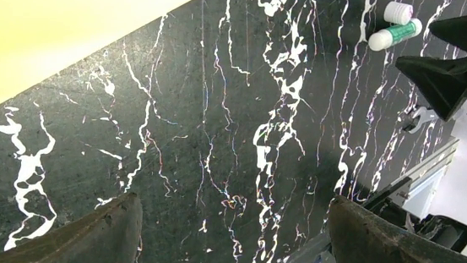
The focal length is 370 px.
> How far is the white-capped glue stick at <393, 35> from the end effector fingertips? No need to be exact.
About 307 millimetres
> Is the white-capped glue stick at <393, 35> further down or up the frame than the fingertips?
Up
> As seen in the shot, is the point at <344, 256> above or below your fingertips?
Below
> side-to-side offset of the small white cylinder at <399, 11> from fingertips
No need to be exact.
Right by 163 millimetres
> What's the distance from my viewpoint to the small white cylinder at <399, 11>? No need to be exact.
About 365 millimetres
